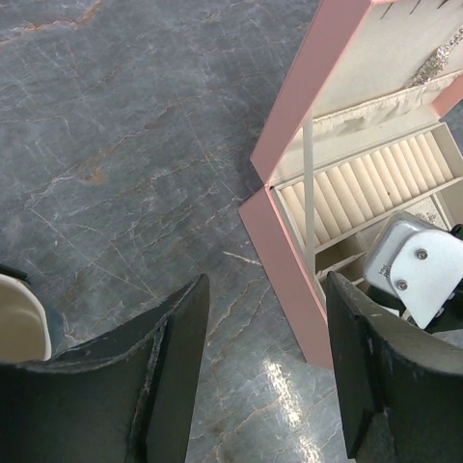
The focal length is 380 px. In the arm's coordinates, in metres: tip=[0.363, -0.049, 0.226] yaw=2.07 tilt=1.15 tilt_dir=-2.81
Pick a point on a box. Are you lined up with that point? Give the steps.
Box: at (355, 149)
Spot straight below the gripper: (187, 306)
Offset right in the image ≈ 0.138 m
Offset up in the image ≈ 0.144 m
Image right, in the arm's axes = (cos(yaw), sin(yaw)) = (cos(2.07), sin(2.07)) = (-0.479, 0.878)
Image up, in the arm's axes = (-sin(yaw), cos(yaw)) = (-0.878, -0.479)
Move = offset right × image right + offset up × image up = 0.138 × (-0.479, 0.878) + 0.144 × (-0.878, -0.479) = (-0.193, 0.052) m
Goal = tip + move = (0.363, -0.049) + (-0.193, 0.052) = (0.170, 0.003) m
Length of the move = √((-0.193)² + 0.052²) = 0.200 m
Lined up (within 0.02 m)? 0.200 ≥ 0.02, so no
